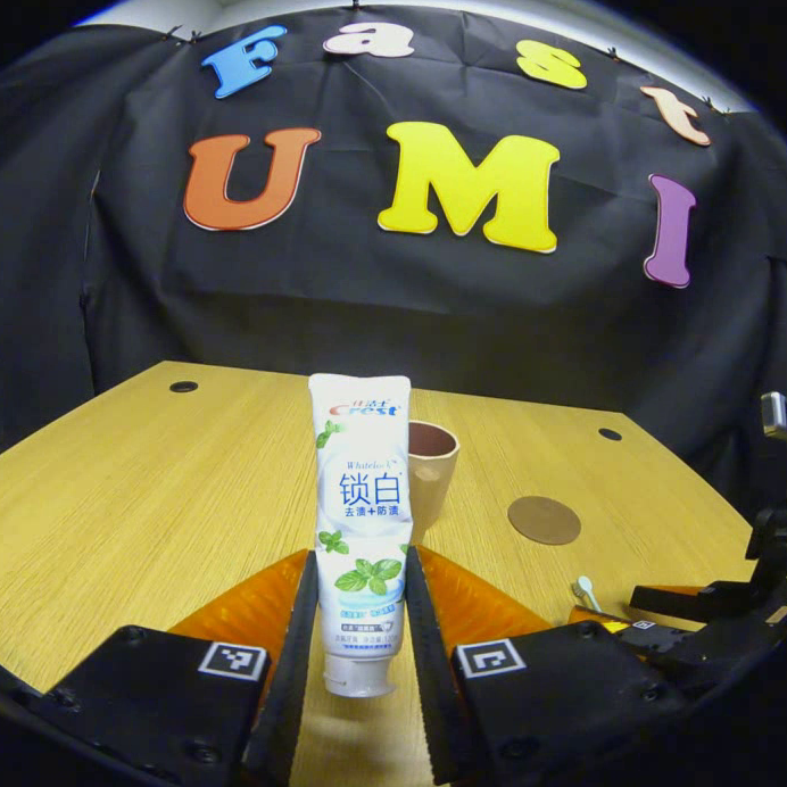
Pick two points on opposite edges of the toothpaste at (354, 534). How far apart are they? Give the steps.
Actual size: about 3.6 cm
Endpoints: (316, 535), (412, 534)
Apparent size = sqrt((412 - 316)^2 + (535 - 534)^2) = 96 px
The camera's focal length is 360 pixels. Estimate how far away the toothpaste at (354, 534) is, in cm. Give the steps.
Depth = focal length * actual size / apparent size = 360 * 3.6 / 96 = 13.5 cm
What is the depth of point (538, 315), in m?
0.619
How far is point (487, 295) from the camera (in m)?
0.614
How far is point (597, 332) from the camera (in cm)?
61.9
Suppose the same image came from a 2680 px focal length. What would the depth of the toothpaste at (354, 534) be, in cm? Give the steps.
Depth = focal length * actual size / apparent size = 2680 * 3.6 / 96 = 100.5 cm
